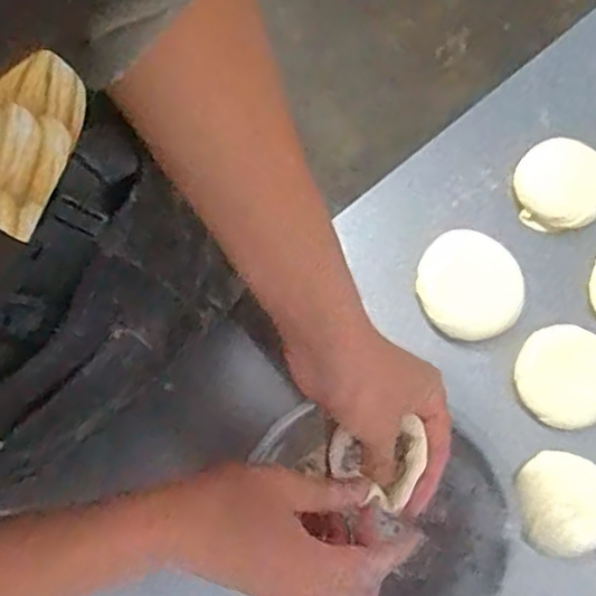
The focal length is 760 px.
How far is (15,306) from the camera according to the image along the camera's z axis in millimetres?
395

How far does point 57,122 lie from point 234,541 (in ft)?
0.832

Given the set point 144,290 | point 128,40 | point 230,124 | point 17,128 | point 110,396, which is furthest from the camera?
point 110,396

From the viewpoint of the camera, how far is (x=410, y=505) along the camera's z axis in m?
0.502

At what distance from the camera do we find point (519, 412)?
647 millimetres

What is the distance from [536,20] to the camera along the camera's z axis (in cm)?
168.2

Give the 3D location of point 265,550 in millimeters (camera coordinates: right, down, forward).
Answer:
(-19, 150, 446)

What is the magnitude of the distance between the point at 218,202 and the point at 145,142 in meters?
0.051

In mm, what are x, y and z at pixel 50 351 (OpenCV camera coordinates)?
(-140, 31, 436)

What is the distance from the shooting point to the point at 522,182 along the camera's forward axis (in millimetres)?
691

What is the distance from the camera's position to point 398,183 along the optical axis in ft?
2.293

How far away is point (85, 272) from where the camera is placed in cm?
43.1

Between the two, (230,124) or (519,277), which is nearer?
(230,124)

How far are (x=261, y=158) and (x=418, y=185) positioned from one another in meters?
0.310

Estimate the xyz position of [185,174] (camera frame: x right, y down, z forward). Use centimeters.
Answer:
(-6.3, -6.8, 43.4)

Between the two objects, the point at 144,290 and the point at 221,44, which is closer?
the point at 221,44

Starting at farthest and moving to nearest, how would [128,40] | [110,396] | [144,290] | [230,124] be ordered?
[110,396] > [144,290] > [230,124] > [128,40]

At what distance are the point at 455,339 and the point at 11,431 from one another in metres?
0.374

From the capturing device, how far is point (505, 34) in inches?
65.47

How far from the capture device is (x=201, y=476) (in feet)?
1.498

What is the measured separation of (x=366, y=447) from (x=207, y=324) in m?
0.156

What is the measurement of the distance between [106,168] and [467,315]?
0.346 metres

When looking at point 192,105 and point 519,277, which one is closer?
point 192,105
